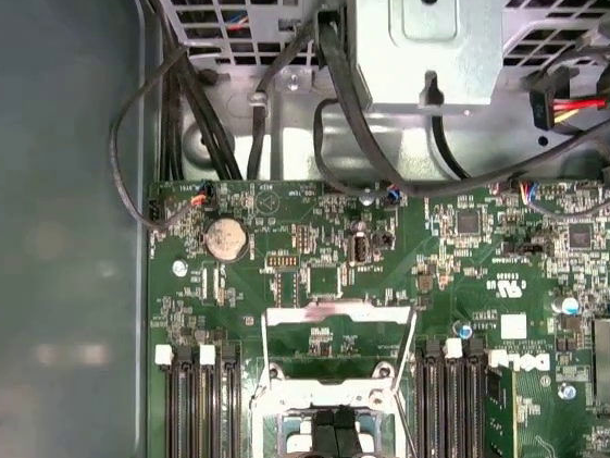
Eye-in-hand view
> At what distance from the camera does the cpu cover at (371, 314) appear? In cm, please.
I'd say 21.6 cm.
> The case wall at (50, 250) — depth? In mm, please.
About 137 mm.
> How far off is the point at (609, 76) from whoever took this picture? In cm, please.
I'd say 17.6 cm.
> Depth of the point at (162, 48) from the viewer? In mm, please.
The point at (162, 48) sits about 227 mm away.
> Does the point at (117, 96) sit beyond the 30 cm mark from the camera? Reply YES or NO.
NO
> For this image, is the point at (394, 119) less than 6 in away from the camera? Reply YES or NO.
NO
